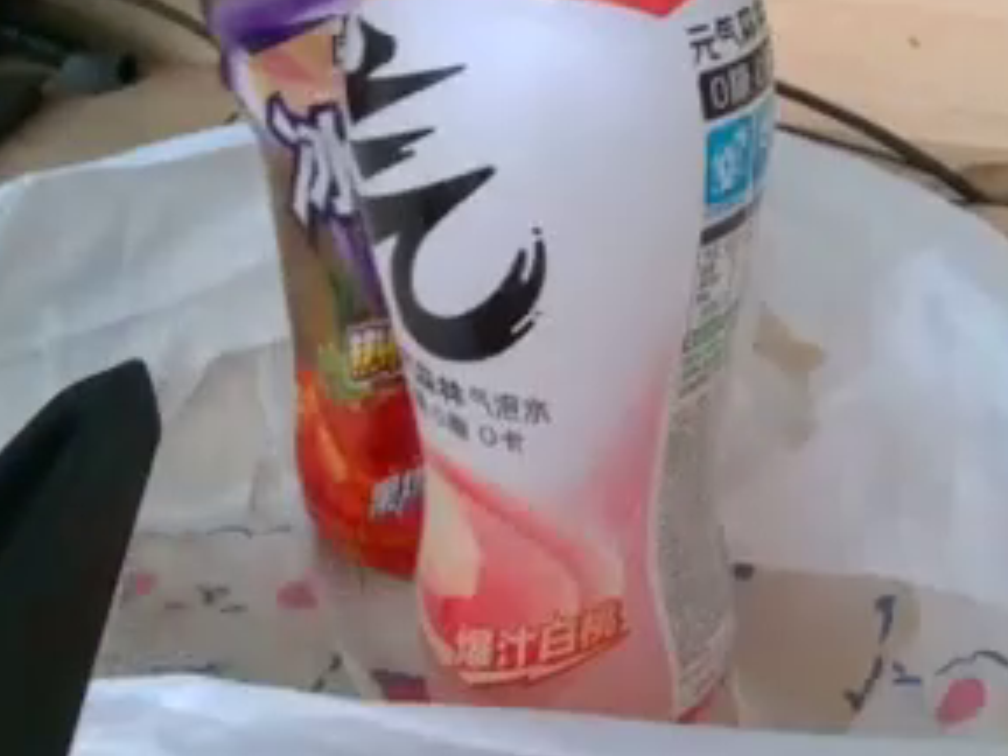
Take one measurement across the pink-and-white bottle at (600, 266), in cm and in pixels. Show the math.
Actual size: about 5.6 cm
Edge pixels: (379, 266), (750, 266)
Size in pixels = 750 - 379 = 371 px
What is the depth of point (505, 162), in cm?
14.9
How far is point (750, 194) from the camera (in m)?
0.165
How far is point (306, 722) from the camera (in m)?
0.195
